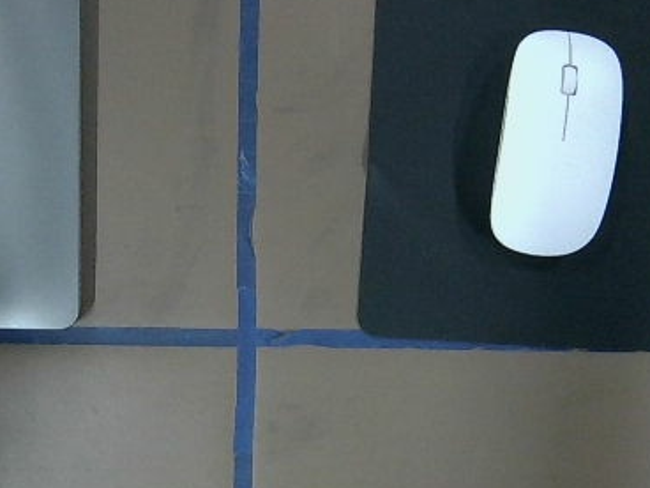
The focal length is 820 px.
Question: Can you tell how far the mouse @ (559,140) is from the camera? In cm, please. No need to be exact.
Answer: 41

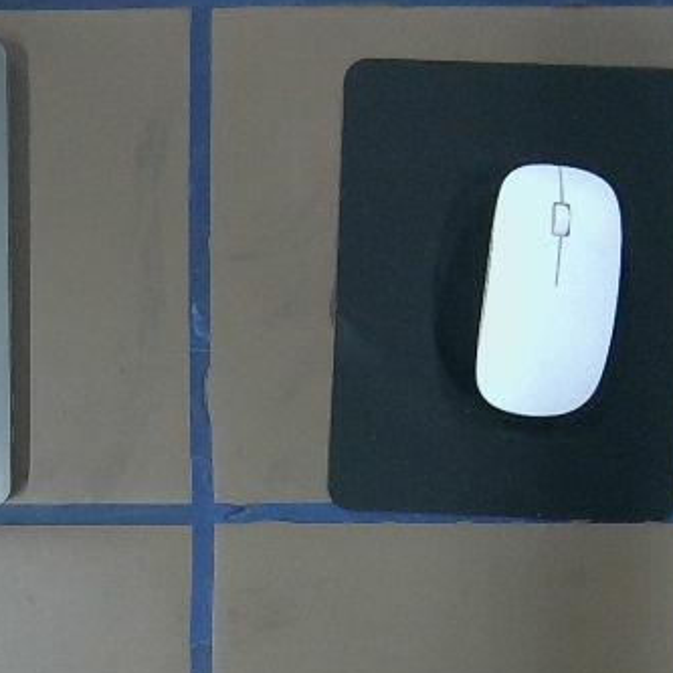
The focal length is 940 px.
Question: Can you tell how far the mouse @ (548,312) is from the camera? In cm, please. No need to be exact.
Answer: 41

